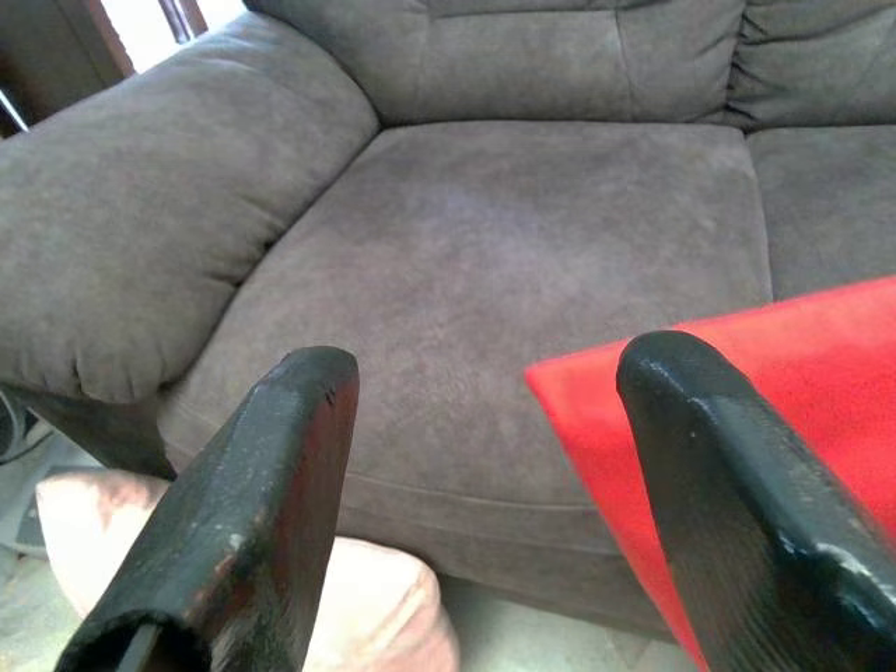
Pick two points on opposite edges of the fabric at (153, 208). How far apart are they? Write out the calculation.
True size ≈ 24.9 cm
Edges: (45, 121), (243, 280)
Apparent size = √((243 - 45)² + (280 - 121)²) = 254 px
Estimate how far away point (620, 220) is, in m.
0.52
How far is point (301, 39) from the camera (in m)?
0.74
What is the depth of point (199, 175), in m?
0.54
